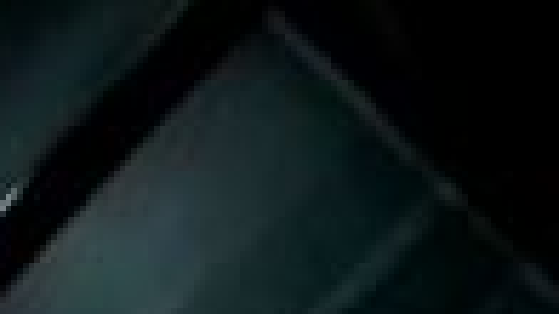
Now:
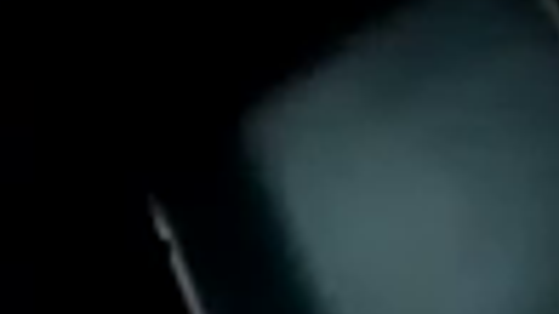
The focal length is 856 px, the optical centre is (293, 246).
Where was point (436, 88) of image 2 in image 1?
[39, 34]
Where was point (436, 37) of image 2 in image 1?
out of view
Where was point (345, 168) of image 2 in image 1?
out of view
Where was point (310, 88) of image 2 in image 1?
out of view
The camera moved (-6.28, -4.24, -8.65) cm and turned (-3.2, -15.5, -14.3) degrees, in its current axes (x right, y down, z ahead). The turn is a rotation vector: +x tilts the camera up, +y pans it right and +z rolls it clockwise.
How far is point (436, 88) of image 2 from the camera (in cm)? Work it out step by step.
Match in image 1: (39, 34)
Lens distortion: too large to triangulate
Depth by eye ≈ 47.0 cm
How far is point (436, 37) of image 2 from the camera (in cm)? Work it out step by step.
Match in image 1: out of view, so can't triangulate
Depth by eye ≈ 47.3 cm
